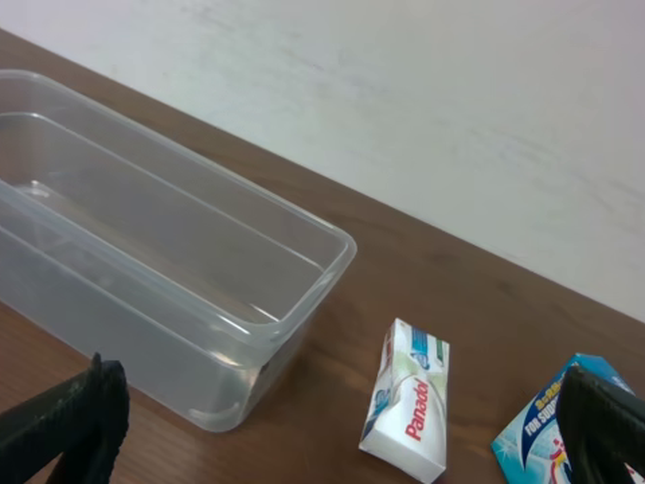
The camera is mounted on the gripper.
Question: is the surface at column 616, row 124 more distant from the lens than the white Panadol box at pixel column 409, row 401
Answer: Yes

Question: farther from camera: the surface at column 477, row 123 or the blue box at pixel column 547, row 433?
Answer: The surface at column 477, row 123

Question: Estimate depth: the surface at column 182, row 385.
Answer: About 25.0 cm

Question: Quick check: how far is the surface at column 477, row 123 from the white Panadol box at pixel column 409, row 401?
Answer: About 39.3 cm

